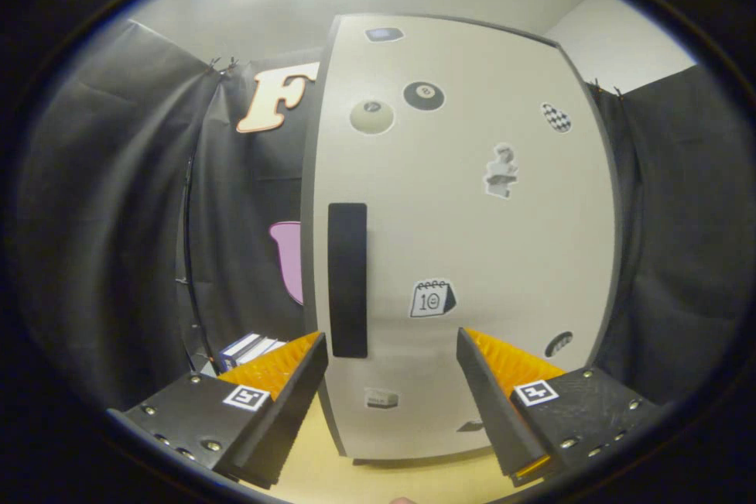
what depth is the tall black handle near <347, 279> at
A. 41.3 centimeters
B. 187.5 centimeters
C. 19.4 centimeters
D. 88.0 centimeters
C.
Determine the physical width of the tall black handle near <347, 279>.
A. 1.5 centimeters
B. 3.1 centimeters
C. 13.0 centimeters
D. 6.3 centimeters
B.
